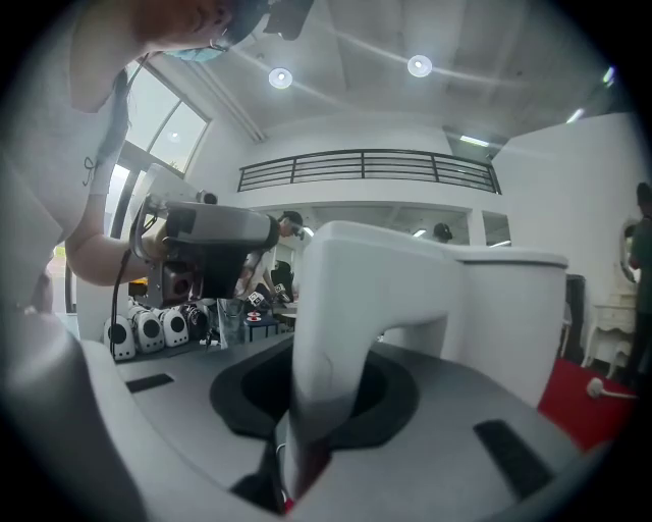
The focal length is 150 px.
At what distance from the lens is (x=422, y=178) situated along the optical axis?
233.9 centimetres

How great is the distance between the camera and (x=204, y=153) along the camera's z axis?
2.071m

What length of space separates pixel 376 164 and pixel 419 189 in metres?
0.898

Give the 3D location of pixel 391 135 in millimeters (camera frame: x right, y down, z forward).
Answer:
(1336, -2525, 2446)

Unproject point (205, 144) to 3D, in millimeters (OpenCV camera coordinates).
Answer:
(-2247, -2179, 2022)

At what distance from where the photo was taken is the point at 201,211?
9.5 centimetres

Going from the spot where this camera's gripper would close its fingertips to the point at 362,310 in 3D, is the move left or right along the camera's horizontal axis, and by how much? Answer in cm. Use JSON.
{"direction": "right", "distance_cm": 2.3}

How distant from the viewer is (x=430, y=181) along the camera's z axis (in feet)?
7.284

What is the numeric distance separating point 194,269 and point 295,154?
3551mm

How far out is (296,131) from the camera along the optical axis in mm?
2874

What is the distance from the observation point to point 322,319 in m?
0.060

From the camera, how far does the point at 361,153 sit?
8.386 feet

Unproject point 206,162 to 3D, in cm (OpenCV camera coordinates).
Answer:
(-223.5, -184.1, 216.8)

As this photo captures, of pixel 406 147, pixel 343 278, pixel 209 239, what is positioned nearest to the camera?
pixel 343 278

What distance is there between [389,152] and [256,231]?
3348 millimetres

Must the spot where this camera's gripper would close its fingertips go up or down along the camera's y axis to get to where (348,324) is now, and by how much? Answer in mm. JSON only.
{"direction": "up", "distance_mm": 26}

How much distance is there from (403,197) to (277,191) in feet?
7.622

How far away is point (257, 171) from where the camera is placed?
301.2cm

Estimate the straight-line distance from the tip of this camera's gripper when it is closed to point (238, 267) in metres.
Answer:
0.088

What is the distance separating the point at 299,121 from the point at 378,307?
4.389m

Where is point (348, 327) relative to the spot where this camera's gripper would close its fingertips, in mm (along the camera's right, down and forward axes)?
(17, -25, -45)

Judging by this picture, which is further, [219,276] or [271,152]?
[271,152]

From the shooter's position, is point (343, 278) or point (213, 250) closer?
point (343, 278)

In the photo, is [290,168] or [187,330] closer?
[187,330]

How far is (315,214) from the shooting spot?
10.497 ft

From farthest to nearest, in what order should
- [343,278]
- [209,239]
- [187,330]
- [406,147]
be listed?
[406,147]
[187,330]
[209,239]
[343,278]

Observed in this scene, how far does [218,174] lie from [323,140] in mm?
2263
